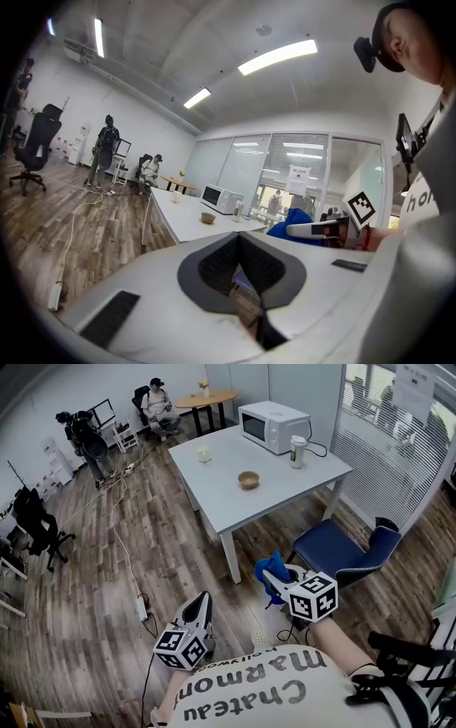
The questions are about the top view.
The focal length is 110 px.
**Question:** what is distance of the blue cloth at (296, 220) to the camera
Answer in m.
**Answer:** 0.20 metres

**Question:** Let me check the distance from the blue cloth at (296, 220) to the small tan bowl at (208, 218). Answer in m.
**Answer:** 0.65 metres

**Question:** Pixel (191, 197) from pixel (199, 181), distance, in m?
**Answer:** 1.84 metres

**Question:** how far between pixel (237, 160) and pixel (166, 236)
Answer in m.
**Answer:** 2.09 metres

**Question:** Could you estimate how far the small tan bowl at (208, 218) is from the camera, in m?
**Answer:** 0.73 metres

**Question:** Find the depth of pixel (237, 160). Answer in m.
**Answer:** 2.52 metres

